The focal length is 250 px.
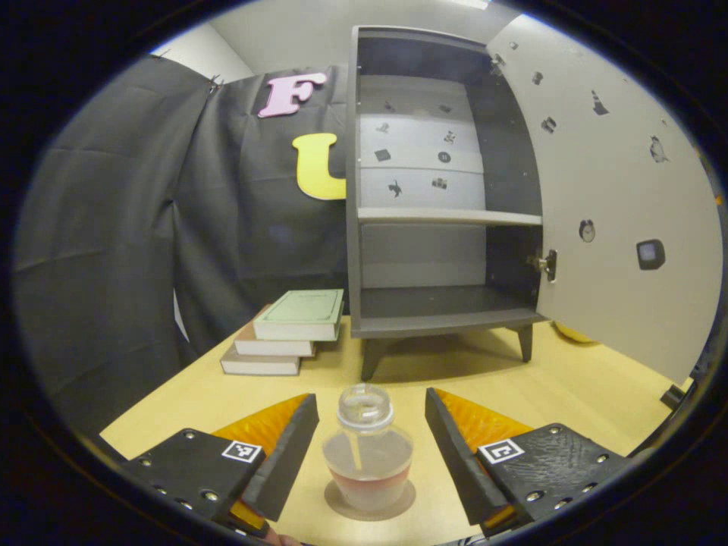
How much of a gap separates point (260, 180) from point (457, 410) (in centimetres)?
94.4

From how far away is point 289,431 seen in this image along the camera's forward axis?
93 mm

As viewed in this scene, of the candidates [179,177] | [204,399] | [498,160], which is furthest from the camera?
[179,177]

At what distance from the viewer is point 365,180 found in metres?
0.633

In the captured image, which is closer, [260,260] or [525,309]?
[525,309]

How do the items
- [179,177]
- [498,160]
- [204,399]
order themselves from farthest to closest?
[179,177]
[498,160]
[204,399]

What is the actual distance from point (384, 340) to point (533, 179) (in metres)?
0.479

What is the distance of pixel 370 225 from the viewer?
0.607 meters

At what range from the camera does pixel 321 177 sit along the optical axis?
2.566ft

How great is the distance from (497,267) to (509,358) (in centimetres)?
26.2

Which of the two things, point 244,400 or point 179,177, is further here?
point 179,177

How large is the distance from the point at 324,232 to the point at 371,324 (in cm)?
50.3

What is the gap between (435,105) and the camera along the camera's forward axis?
1.905 ft

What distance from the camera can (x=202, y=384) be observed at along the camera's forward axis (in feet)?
1.197

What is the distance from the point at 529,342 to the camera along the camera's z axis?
0.393 m

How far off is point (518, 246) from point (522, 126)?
12.67 inches

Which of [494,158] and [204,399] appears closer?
[204,399]

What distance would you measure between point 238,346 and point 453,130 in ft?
2.899

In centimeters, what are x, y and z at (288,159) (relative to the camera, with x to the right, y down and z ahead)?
(-28.7, -48.4, 79.0)

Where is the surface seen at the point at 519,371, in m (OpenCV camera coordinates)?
(0.316, 0.229, 0.381)

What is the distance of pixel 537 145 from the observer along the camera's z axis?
324 millimetres

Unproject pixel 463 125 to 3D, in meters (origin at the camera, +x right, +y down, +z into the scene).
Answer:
(0.312, -0.536, 0.589)

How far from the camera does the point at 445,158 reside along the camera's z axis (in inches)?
24.08
